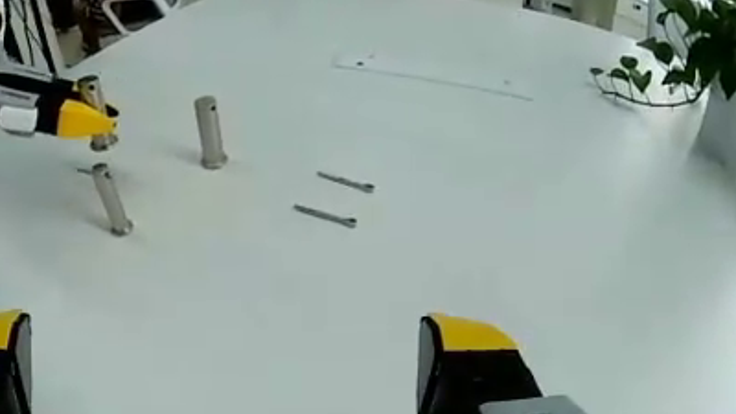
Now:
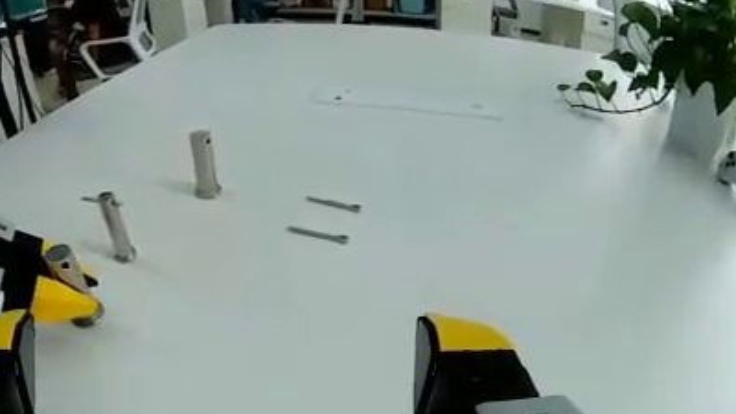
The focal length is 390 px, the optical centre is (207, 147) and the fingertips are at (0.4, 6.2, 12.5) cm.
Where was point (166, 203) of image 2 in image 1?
[169, 172]
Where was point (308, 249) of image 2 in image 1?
[315, 230]
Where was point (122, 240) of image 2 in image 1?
[117, 213]
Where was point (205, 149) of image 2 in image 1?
[210, 117]
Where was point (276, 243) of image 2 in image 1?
[282, 222]
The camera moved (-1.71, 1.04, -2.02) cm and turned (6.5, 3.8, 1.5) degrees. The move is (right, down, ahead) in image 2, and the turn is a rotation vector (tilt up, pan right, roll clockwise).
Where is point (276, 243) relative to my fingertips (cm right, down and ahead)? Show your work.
In image 1: (282, 222)
Lens distortion: too large to triangulate
Depth ≈ 30.7 cm
Right of the camera ≈ 5.6 cm
Down from the camera ≈ 7.9 cm
From the fingertips = (right, down, depth) - fingertips = (5.6, 7.9, 30.7) - (0.4, 6.2, 12.5) = (5.2, 1.7, 18.2) cm
Would closing now pinch that exact spot? no
